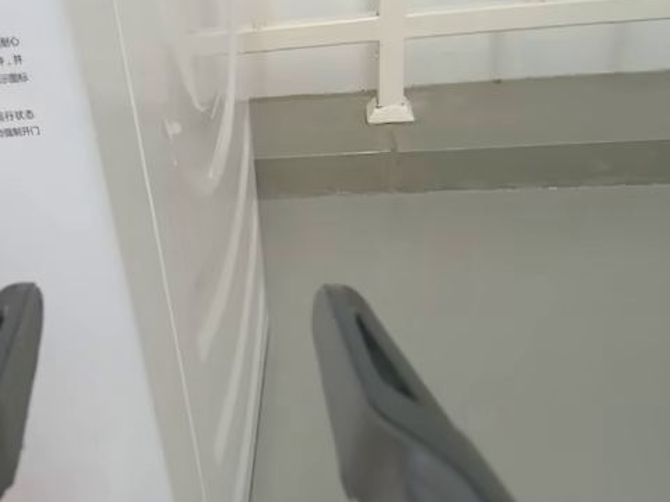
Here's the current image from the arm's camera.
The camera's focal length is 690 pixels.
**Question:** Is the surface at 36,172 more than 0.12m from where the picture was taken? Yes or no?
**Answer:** yes

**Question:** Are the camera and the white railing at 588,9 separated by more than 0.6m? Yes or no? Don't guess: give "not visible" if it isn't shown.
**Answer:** yes

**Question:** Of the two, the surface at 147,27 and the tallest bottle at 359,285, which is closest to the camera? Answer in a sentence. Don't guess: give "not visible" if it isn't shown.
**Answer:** not visible

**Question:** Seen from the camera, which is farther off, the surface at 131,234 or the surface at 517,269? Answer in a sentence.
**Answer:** When the surface at 131,234 and the surface at 517,269 are compared by camera distance, the farther is the surface at 517,269.

